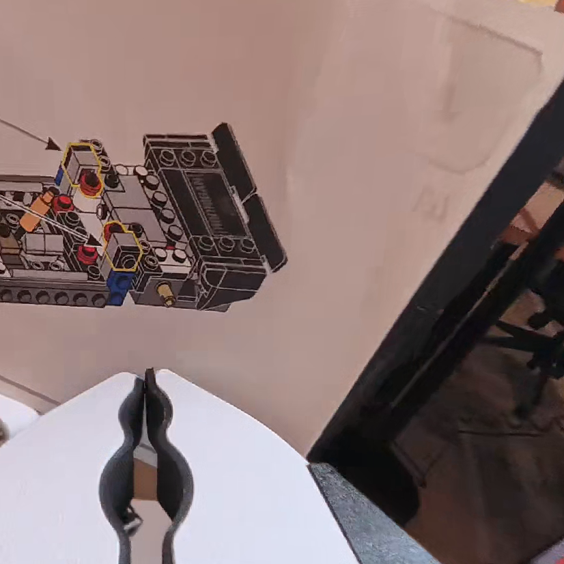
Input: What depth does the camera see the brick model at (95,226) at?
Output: Approximately 126 millimeters
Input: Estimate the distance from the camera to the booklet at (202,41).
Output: Approximately 124 millimeters
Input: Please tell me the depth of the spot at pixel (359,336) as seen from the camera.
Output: Approximately 133 millimeters
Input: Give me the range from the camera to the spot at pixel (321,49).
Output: Approximately 126 millimeters
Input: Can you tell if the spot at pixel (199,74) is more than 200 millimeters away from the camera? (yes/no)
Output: No
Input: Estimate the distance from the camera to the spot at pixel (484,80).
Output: Approximately 131 millimeters
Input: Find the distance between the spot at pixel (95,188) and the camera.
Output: Approximately 125 millimeters
